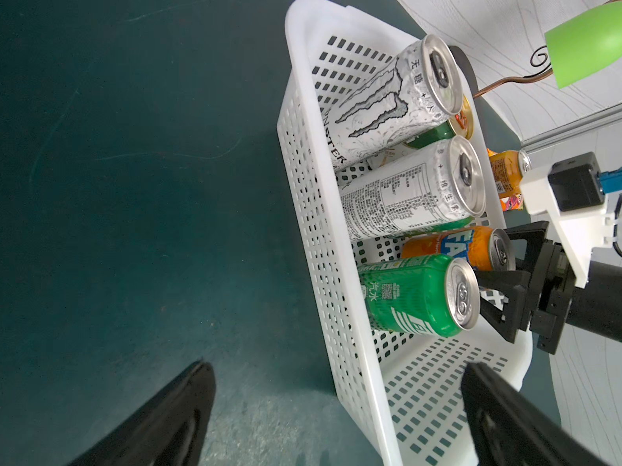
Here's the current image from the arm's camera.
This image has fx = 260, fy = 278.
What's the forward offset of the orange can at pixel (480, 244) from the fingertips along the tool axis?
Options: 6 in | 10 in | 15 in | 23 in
6 in
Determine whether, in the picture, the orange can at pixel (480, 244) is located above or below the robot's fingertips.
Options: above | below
above
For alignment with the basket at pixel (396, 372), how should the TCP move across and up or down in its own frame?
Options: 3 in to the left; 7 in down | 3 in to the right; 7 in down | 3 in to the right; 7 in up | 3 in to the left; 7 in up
3 in to the right; 7 in down
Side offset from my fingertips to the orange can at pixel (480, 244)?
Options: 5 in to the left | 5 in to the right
5 in to the right
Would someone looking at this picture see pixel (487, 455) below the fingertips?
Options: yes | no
yes
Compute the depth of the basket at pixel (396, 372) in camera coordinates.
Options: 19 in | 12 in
12 in
